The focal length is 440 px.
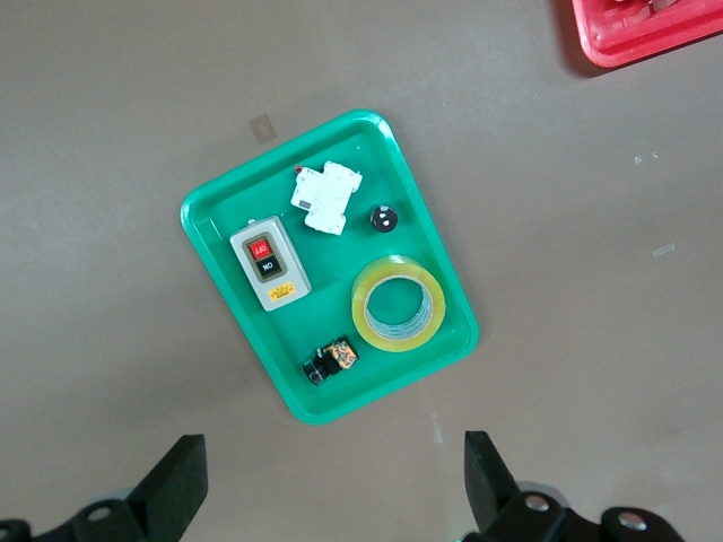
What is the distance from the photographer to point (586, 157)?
0.540 metres

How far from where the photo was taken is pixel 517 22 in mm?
499

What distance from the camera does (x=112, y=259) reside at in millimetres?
523

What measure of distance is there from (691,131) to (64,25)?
742 mm

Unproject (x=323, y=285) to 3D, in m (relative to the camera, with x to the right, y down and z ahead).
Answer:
(-0.052, 0.012, 0.549)

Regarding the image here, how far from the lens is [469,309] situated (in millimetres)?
549

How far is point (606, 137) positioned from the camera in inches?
21.14

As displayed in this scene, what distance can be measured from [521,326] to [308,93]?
15.66 inches

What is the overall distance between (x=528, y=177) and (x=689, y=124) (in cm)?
21.6

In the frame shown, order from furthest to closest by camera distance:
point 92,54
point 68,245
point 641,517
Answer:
point 68,245, point 92,54, point 641,517

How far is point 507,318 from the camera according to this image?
0.579 metres

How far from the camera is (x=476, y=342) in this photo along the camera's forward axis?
1.830 ft

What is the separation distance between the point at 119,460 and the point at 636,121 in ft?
2.614

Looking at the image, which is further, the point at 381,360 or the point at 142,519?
the point at 381,360

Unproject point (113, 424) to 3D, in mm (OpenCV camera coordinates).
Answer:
(-329, 194, 568)

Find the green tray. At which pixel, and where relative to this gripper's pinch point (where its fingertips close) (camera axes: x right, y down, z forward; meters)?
(227,220), offset (-0.154, -0.128, 0.358)

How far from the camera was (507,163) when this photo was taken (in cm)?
53.4

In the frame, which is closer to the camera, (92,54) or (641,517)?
(641,517)
